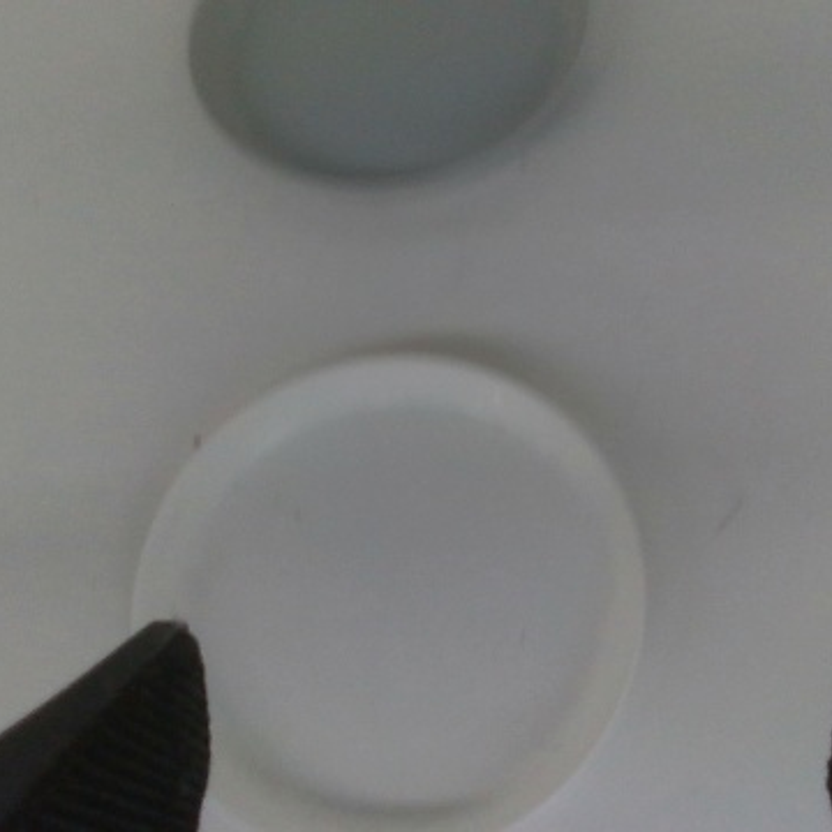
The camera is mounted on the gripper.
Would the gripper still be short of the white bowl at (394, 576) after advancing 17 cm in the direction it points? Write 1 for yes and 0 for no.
1
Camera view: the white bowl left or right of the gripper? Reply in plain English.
Hmm, left.
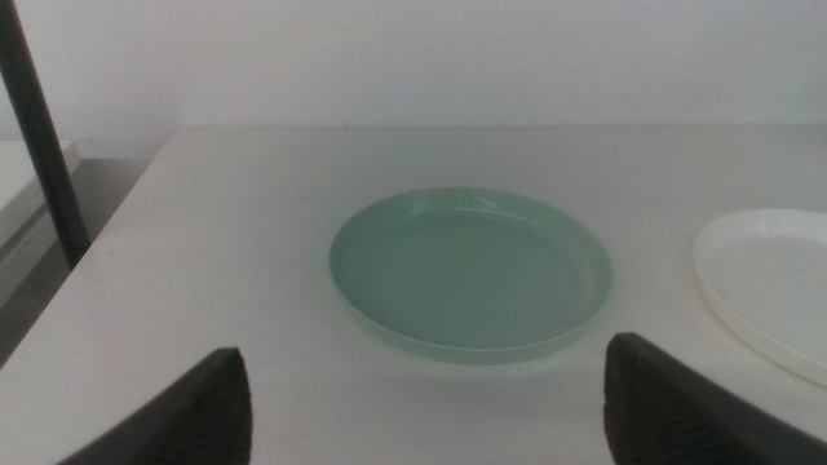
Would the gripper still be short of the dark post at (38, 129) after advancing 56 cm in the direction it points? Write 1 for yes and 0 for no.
0
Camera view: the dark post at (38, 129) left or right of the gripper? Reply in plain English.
Hmm, left.
